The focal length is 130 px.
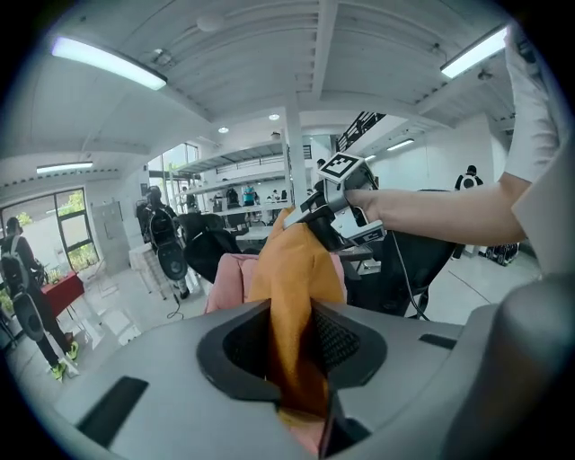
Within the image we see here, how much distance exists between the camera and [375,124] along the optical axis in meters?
2.876

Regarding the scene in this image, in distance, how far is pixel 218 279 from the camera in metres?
0.635

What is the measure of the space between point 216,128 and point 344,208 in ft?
9.936

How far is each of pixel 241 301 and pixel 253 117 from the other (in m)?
2.720

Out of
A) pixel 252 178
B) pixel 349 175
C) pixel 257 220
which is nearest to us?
pixel 349 175

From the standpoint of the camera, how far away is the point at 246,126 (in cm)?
434.9

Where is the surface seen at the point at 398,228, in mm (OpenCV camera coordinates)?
(164, -2, 167)

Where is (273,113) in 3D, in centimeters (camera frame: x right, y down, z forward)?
(-23.1, -201.3, 190.4)

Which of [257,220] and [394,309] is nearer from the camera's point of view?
[394,309]

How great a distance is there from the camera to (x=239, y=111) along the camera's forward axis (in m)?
1.823

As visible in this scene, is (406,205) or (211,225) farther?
(211,225)

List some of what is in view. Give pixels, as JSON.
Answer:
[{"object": "orange fabric", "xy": [293, 269]}]

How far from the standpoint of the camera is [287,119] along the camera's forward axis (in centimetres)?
178.5

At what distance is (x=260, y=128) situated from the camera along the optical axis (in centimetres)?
434.5

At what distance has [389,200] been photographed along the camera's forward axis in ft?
0.552

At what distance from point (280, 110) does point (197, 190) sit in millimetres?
1891

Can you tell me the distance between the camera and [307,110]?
6.025 ft

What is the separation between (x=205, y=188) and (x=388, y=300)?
2395 mm
